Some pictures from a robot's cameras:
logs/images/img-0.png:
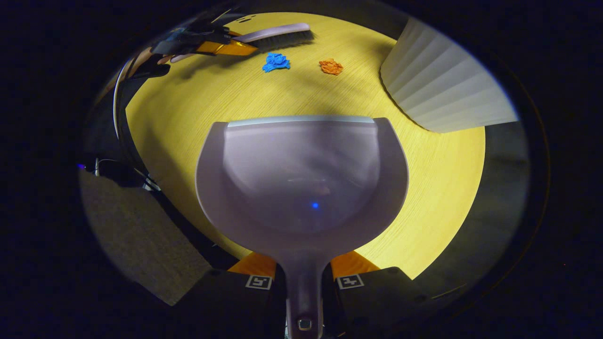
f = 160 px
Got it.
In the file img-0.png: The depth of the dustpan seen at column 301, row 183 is 166 mm.
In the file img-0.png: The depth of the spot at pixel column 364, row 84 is 198 mm.
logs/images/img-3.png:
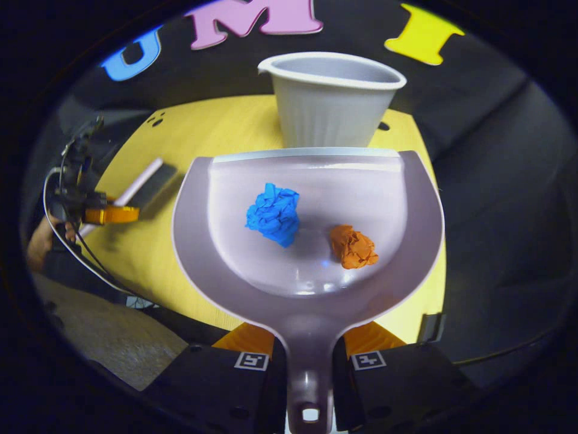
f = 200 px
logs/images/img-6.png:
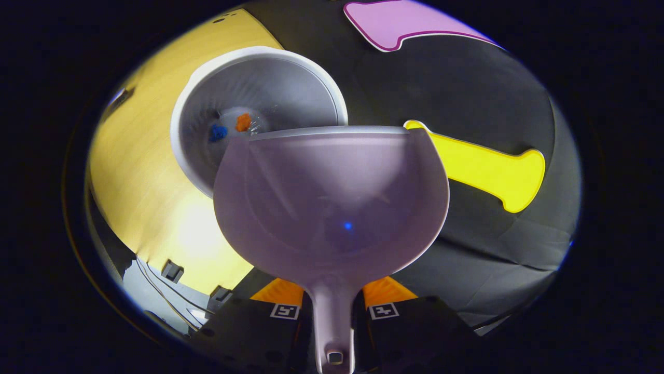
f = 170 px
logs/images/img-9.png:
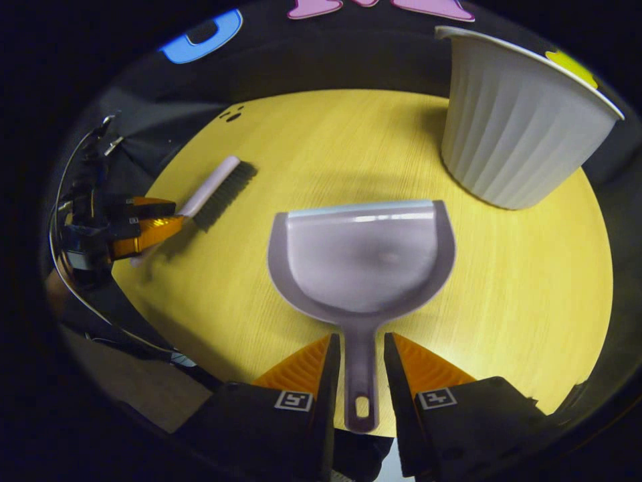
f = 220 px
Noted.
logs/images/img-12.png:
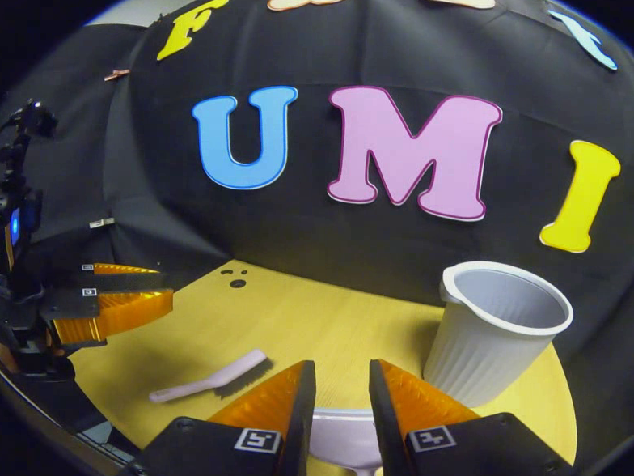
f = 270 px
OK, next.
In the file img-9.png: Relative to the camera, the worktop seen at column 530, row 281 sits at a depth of 149 mm.
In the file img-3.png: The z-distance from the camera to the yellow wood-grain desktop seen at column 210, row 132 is 359 mm.
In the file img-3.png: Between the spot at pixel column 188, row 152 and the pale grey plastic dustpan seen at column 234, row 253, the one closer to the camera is the pale grey plastic dustpan seen at column 234, row 253.
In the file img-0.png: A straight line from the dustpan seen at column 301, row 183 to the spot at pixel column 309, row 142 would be 53 mm long.
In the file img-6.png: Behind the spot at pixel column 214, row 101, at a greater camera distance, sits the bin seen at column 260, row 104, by 42 mm.
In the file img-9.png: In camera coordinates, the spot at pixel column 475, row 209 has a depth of 201 mm.
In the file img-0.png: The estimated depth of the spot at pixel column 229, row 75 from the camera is 203 mm.
